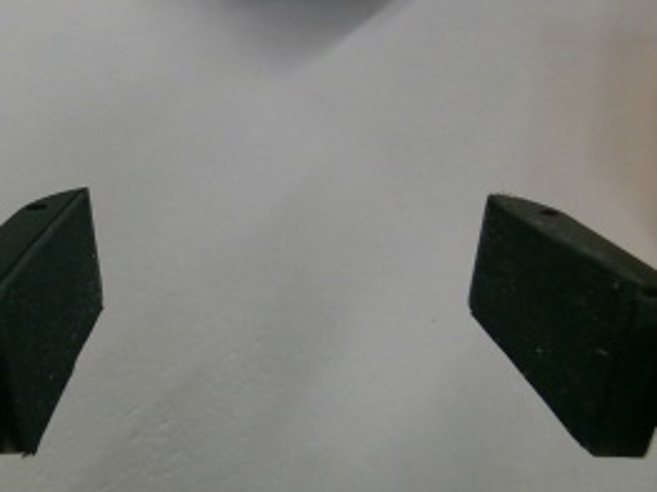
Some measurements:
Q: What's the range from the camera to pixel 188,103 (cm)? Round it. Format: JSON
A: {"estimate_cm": 20}
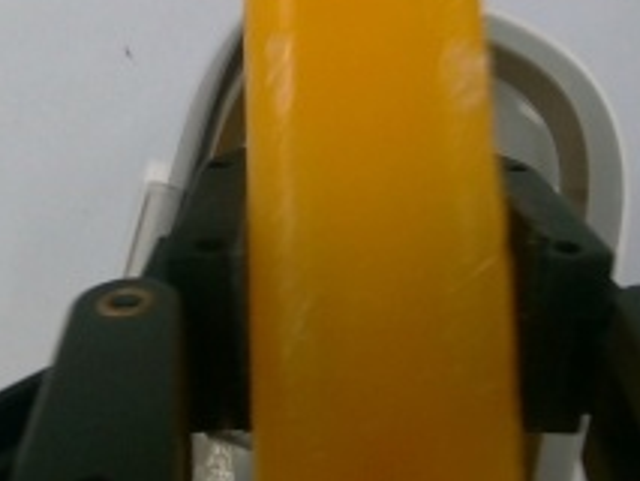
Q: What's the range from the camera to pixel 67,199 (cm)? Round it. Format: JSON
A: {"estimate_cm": 18}
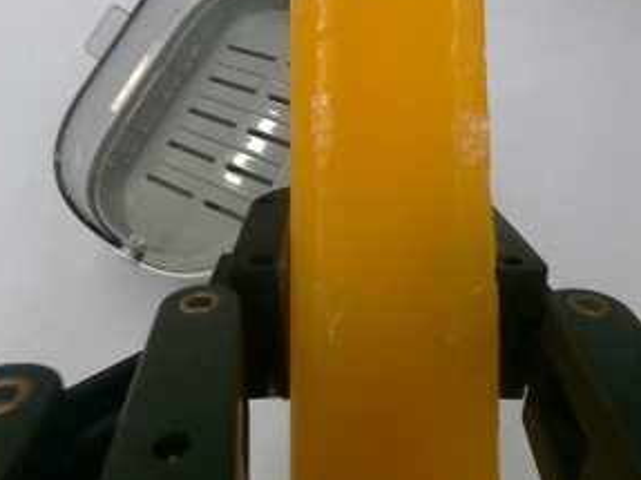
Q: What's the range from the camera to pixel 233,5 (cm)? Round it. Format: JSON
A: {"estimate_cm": 20}
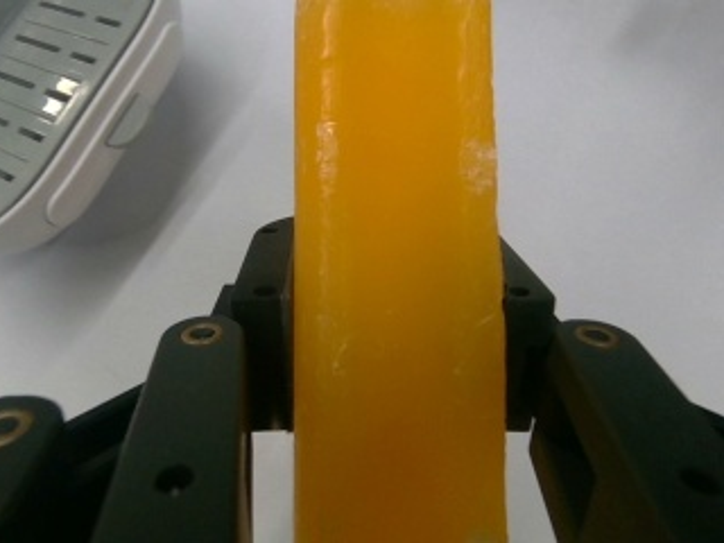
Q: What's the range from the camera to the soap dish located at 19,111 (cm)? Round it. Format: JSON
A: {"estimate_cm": 17}
